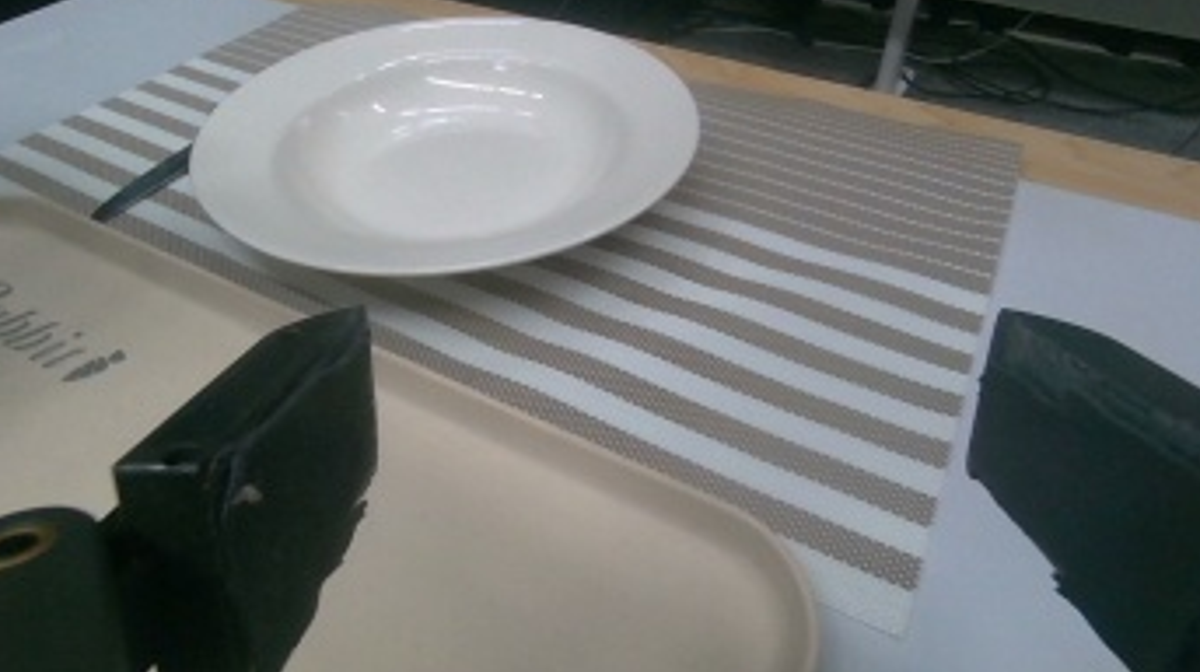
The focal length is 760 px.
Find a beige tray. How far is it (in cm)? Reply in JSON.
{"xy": [558, 596], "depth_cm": 20.4}
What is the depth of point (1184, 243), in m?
0.316
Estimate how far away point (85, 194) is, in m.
0.350
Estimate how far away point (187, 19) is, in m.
0.500
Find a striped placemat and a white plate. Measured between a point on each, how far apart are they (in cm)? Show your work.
Striped placemat: at (739, 341), depth ≈ 27.6 cm
White plate: at (446, 145), depth ≈ 36.5 cm
Difference in the image plane ≈ 15.3 cm
Depth difference = 36.5 - 27.6 = 8.9 cm
Straight-line distance = sqrt(difference in the image plane^2 + depth difference^2) = sqrt(15.3^2 + 8.9^2) = 17.7 cm
